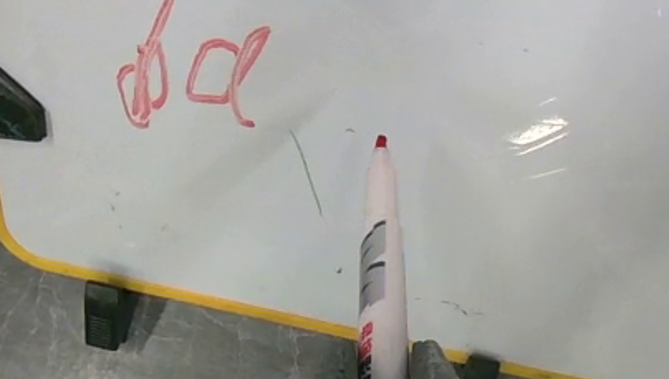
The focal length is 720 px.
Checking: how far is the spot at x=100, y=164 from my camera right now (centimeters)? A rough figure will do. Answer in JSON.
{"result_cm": 27}
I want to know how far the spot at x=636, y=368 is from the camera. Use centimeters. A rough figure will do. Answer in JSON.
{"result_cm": 27}
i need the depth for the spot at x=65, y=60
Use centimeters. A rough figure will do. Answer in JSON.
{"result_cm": 25}
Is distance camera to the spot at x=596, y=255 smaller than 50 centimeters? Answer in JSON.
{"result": true}
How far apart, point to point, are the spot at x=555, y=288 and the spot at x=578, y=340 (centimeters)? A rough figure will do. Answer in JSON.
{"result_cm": 3}
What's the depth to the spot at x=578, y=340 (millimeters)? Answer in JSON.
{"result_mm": 271}
